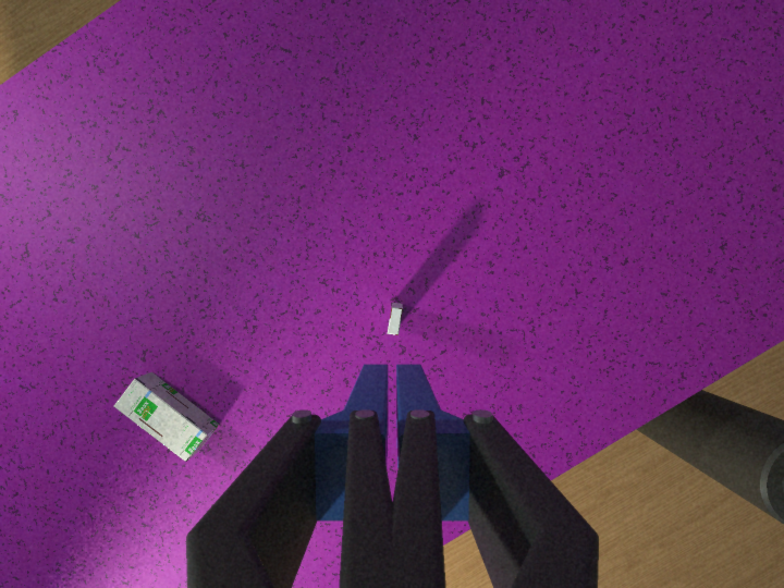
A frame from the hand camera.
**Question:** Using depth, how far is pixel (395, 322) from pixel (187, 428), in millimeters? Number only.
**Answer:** 217

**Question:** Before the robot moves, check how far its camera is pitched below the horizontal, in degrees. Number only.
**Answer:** 87

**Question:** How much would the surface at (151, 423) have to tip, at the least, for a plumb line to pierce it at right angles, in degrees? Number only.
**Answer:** 0

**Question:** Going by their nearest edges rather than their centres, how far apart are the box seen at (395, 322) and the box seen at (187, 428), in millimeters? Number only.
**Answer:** 193

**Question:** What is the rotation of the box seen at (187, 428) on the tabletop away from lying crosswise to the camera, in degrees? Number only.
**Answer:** 38

